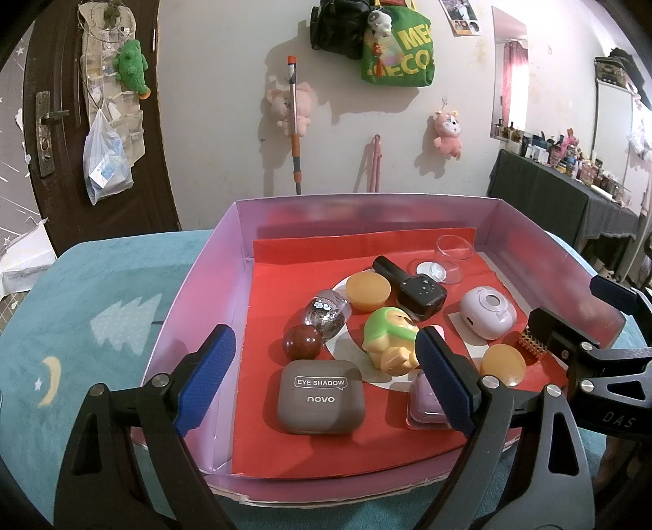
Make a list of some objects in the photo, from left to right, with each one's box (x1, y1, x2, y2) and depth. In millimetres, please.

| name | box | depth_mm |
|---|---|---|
| pink plastic box | [143, 193, 625, 506] | 173 |
| gray eye shadow case | [277, 360, 366, 435] | 122 |
| brown ball | [282, 325, 323, 360] | 157 |
| orange round cap | [346, 271, 391, 312] | 201 |
| black nail polish bottle | [372, 256, 447, 322] | 192 |
| white pink round device | [460, 286, 517, 340] | 163 |
| orange round cap | [479, 344, 526, 387] | 133 |

